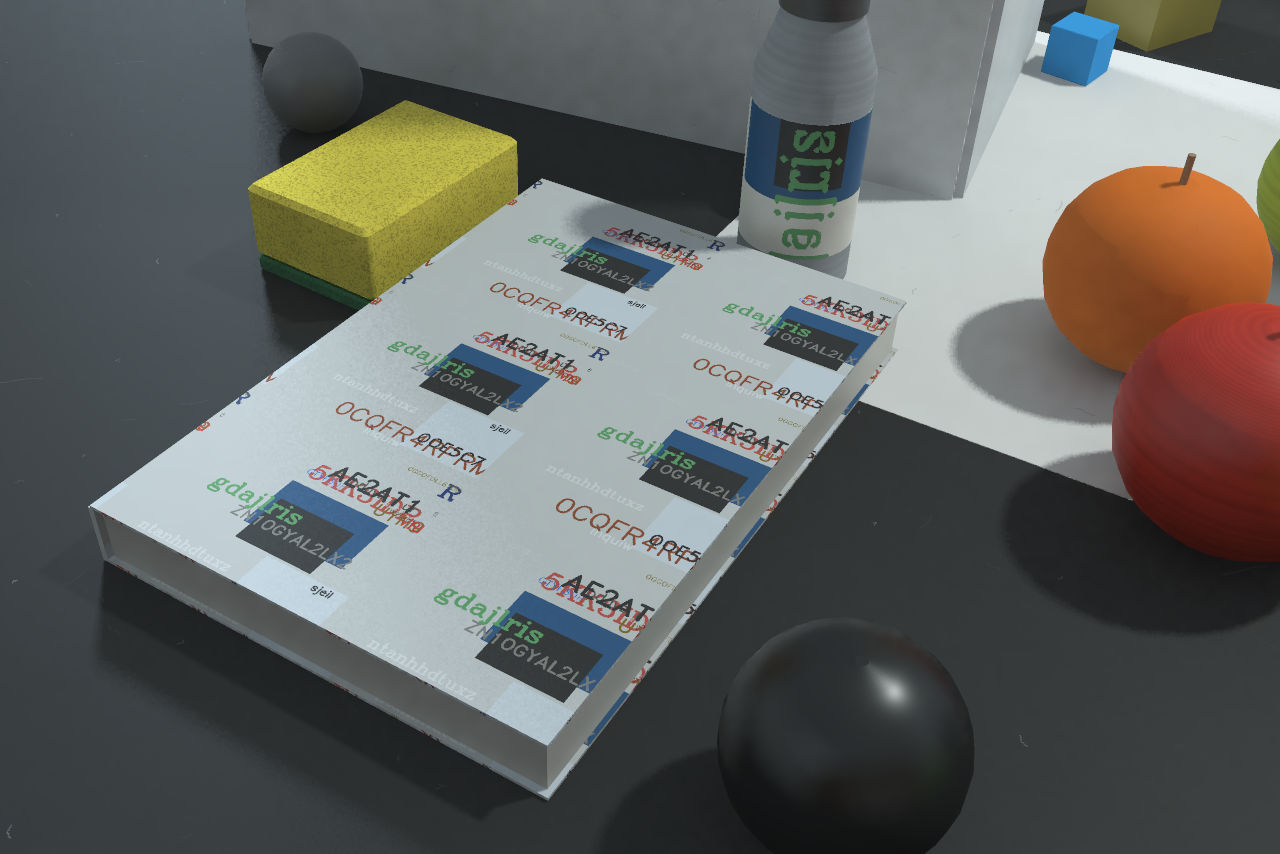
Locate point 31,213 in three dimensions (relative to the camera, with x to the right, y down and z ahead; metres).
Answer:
(-0.233, -0.082, 0.518)

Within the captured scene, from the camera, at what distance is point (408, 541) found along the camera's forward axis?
35.7 cm

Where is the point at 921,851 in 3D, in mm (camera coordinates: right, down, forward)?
(60, 90, 286)

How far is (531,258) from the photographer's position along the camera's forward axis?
46.7 centimetres

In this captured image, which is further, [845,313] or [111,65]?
[111,65]

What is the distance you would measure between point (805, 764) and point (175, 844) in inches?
5.75

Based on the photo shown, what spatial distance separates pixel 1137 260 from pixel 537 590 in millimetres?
218

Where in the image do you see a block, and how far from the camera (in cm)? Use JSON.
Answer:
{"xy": [1079, 48], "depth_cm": 63.4}

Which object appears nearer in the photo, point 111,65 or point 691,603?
point 691,603

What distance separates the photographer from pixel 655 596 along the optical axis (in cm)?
34.5

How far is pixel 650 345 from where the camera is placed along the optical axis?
0.43m

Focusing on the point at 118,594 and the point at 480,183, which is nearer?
the point at 118,594

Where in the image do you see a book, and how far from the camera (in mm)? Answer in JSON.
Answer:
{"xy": [510, 471], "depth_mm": 380}

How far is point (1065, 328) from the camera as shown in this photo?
451mm

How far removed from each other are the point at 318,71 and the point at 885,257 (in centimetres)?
24.0

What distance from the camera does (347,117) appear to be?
56.7 cm

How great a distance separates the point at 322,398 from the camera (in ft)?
1.32

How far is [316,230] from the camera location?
18.23 inches

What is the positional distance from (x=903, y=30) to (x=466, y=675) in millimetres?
322
